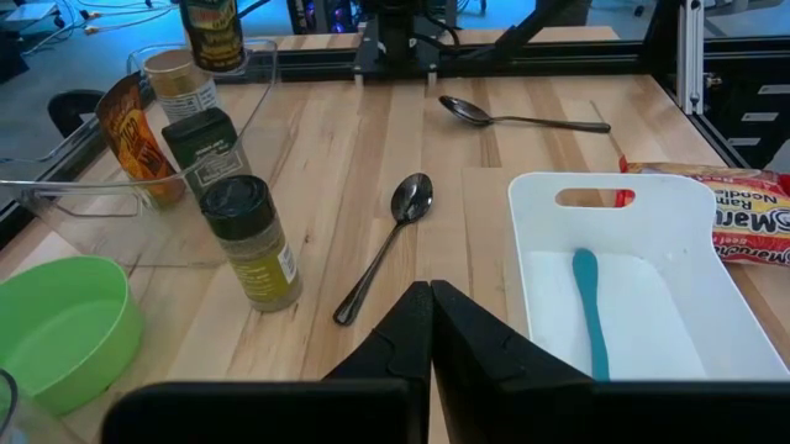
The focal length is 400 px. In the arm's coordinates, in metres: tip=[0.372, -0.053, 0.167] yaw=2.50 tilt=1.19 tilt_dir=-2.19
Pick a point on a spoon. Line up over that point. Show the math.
Spoon: at (412, 196)
Spot straight below the gripper: below the image
Error right in the image ≈ -0.006 m
Error up in the image ≈ 0.232 m
Image right, in the arm's axes = (cos(yaw), sin(yaw)) = (cos(2.50), sin(2.50)) = (-0.801, 0.598)
Image up, in the arm's axes = (-sin(yaw), cos(yaw)) = (-0.598, -0.801)
Move = error right × image right + error up × image up = -0.006 × (-0.801, 0.598) + 0.232 × (-0.598, -0.801) = (-0.134, -0.189) m
New position = tip + move = (0.372, -0.053) + (-0.134, -0.189) = (0.238, -0.242) m
Length of the move = √((-0.134)² + (-0.189)²) = 0.232 m
Lined up before moving (within 0.02 m)? 0.232 ≥ 0.02, so no
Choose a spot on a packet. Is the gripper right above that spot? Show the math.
Packet: at (753, 190)
Spot straight below the gripper: below the image
Error right in the image ≈ 0.264 m
Error up in the image ≈ 0.181 m
Image right, in the arm's axes = (cos(yaw), sin(yaw)) = (cos(2.50), sin(2.50)) = (-0.801, 0.598)
Image up, in the arm's axes = (-sin(yaw), cos(yaw)) = (-0.598, -0.801)
Move = error right × image right + error up × image up = 0.264 × (-0.801, 0.598) + 0.181 × (-0.598, -0.801) = (-0.320, 0.013) m
New position = tip + move = (0.372, -0.053) + (-0.320, 0.013) = (0.052, -0.040) m
Length of the move = √((-0.320)² + 0.013²) = 0.320 m
Lined up (within 0.02 m)? 0.320 ≥ 0.02, so no
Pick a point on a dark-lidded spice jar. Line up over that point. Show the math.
Dark-lidded spice jar: at (237, 204)
Spot straight below the gripper: below the image
Error right in the image ≈ -0.116 m
Error up in the image ≈ 0.129 m
Image right, in the arm's axes = (cos(yaw), sin(yaw)) = (cos(2.50), sin(2.50)) = (-0.801, 0.598)
Image up, in the arm's axes = (-sin(yaw), cos(yaw)) = (-0.598, -0.801)
Move = error right × image right + error up × image up = -0.116 × (-0.801, 0.598) + 0.129 × (-0.598, -0.801) = (0.016, -0.173) m
New position = tip + move = (0.372, -0.053) + (0.016, -0.173) = (0.388, -0.226) m
Length of the move = √(0.016² + (-0.173)²) = 0.174 m
Lined up before moving (within 0.02 m)? 0.174 ≥ 0.02, so no
